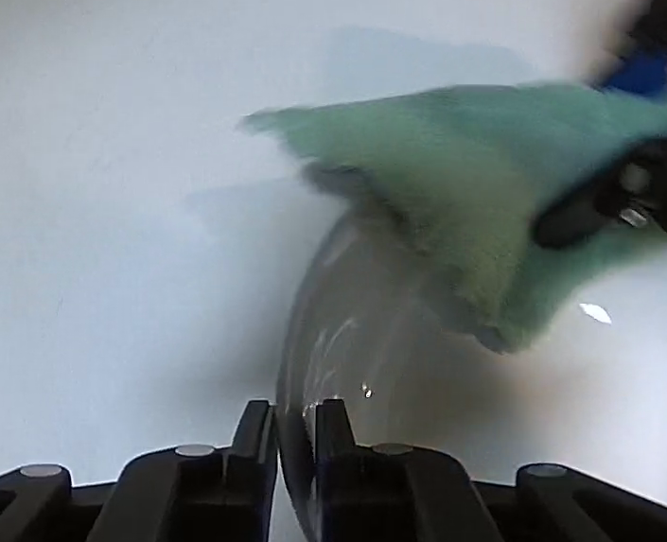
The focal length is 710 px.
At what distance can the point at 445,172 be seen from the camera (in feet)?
0.64

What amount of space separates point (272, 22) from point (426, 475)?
0.881 ft

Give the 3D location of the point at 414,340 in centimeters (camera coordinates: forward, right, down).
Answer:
(21.0, 2.4, 2.1)

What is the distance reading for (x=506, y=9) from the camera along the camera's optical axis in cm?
32.5

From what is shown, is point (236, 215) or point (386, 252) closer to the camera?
point (386, 252)

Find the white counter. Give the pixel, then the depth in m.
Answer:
[73,93], 0.300 m

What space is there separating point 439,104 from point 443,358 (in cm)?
7.5

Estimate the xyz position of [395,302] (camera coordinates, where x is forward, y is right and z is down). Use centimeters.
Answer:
(20.4, 1.8, 0.9)

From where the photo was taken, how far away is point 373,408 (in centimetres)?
20.3

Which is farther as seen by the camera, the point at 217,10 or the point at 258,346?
the point at 217,10

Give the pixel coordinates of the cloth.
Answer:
[451,197]

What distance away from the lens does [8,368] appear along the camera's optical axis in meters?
0.24

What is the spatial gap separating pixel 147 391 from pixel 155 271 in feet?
0.15

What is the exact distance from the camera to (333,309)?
18.7cm

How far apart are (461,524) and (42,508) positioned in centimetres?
5.2

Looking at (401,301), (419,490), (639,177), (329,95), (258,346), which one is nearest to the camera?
(419,490)

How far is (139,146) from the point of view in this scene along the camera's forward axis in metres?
0.28

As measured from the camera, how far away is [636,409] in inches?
8.31

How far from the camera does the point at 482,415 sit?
0.21 m
